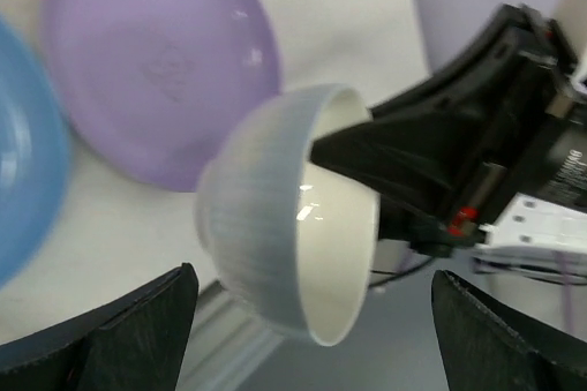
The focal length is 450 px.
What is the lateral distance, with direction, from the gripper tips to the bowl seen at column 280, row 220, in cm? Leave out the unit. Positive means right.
-1.1
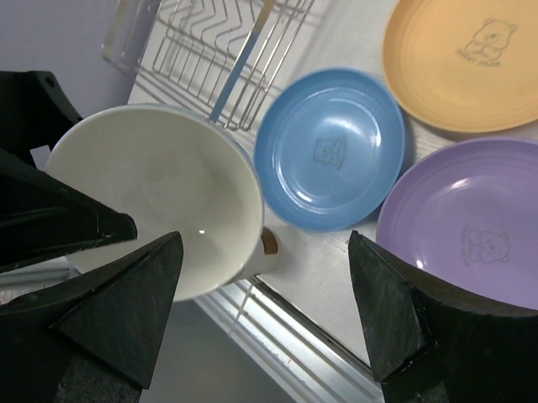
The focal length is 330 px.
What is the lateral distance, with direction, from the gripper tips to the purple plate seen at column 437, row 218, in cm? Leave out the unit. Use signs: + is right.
17.3
